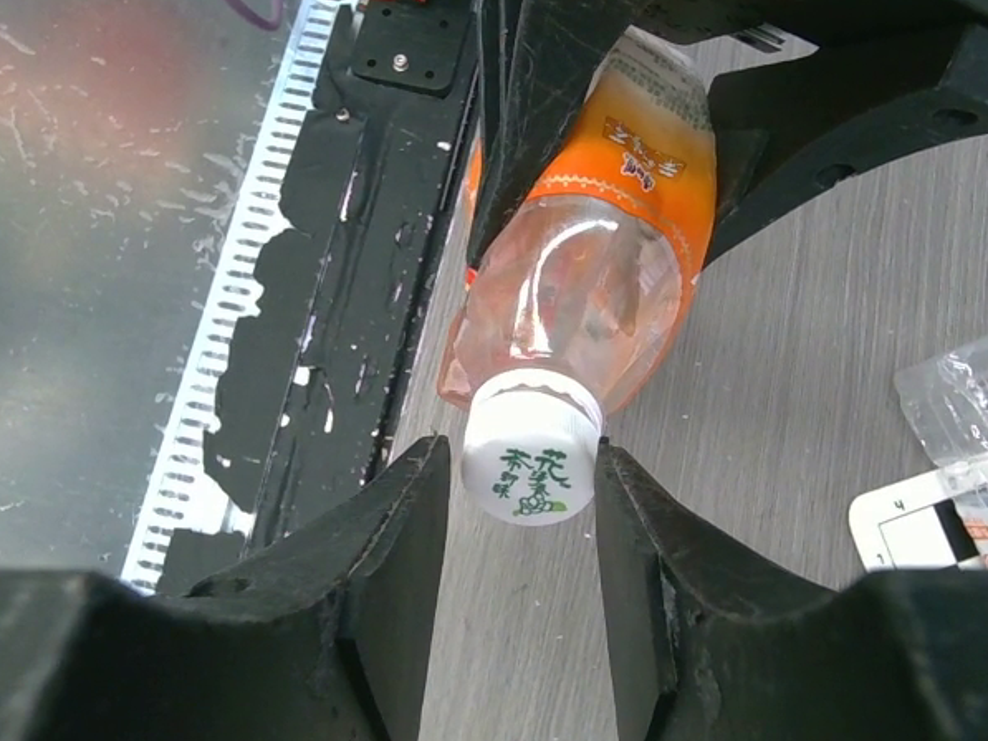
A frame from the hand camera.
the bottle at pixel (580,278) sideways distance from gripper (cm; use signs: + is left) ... -1.4
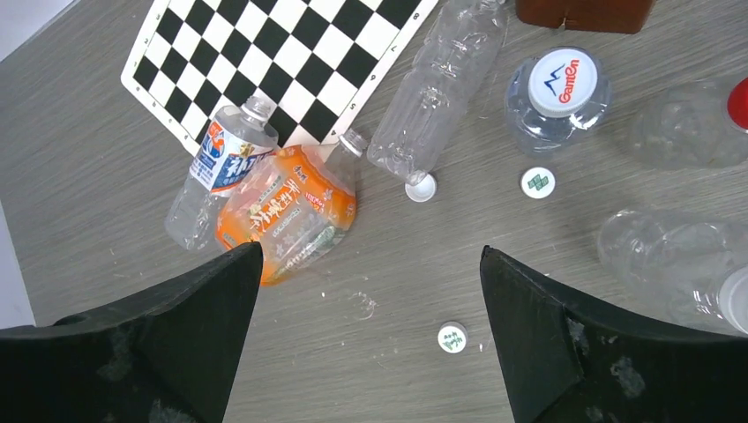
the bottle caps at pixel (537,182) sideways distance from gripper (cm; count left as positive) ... -15.1
